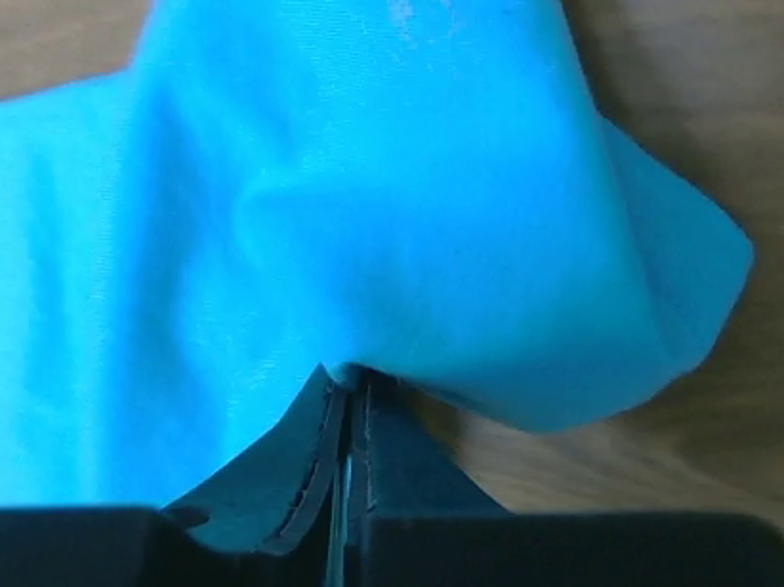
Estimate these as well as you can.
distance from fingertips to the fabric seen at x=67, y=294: 10.1 centimetres.
